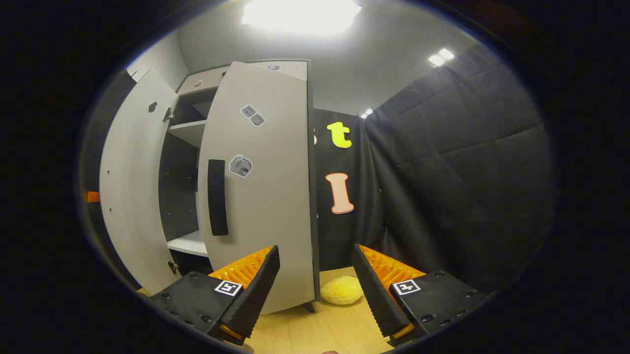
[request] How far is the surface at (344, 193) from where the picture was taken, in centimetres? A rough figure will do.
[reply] It's 102 cm away.
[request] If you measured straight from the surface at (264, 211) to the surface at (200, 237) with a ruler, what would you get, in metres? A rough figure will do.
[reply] Around 0.42 m, point to point.
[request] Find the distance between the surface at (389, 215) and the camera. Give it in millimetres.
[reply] That's 981 mm.
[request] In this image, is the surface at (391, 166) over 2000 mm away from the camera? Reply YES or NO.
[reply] NO
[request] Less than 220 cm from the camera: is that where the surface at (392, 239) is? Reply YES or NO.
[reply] YES
